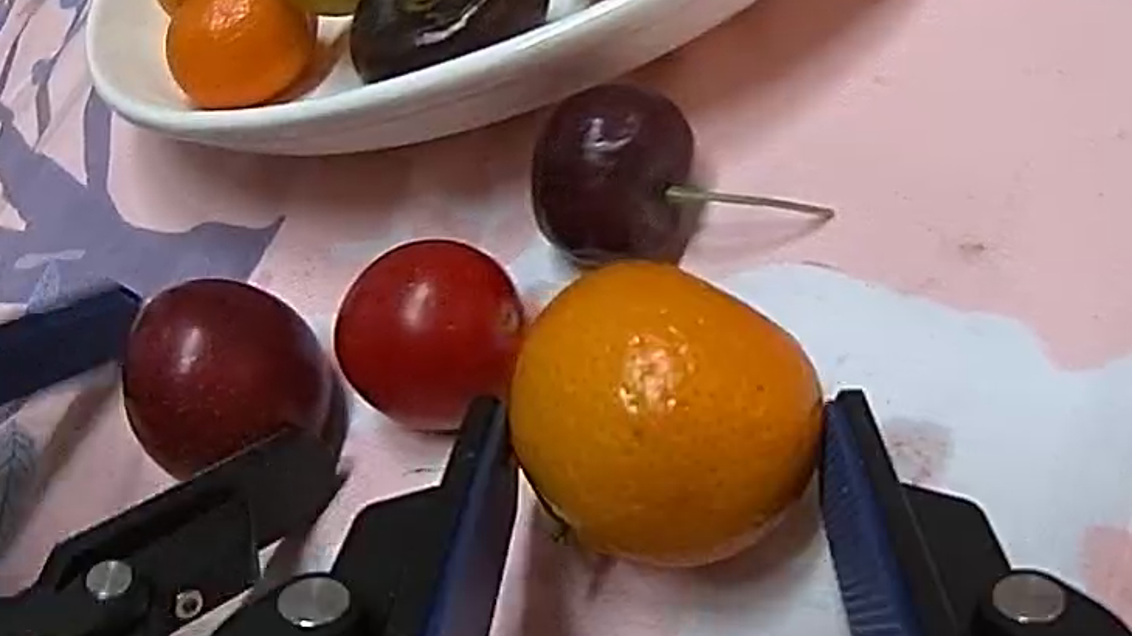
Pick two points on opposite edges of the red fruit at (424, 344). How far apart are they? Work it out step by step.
Physical size ≈ 2.9 cm
Endpoints: (404, 424), (451, 242)
Size in the image = sqrt((451 - 404)^2 + (424 - 242)^2) = 188 px
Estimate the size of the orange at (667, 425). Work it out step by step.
Physical size ≈ 3.9 cm
Endpoints: (527, 332), (788, 506)
Size in the image = sqrt((788 - 527)^2 + (506 - 332)^2) = 314 px
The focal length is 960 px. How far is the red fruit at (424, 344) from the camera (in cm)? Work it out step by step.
Distance from the camera = focal length * physical size / size in the image = 960 * 2.9 / 188 = 14.8 cm
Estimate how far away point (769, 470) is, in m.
0.11
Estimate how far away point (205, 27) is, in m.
0.20
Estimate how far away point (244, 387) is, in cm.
14.0
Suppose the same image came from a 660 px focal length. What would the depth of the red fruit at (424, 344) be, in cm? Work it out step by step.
Distance from the camera = focal length * physical size / size in the image = 660 * 2.9 / 188 = 10.2 cm
